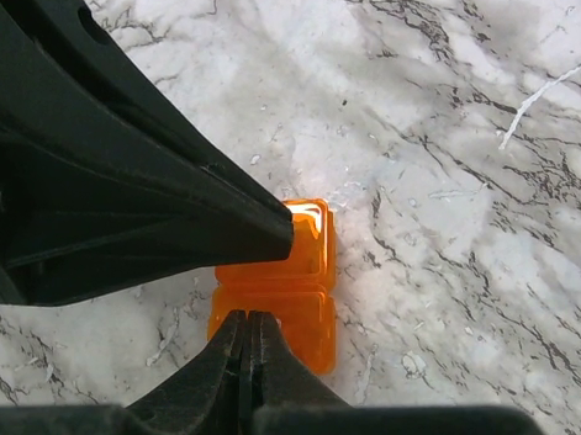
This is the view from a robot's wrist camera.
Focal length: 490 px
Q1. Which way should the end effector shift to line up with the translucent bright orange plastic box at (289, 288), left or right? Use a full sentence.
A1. The translucent bright orange plastic box at (289, 288) is positioned to the gripper's right.

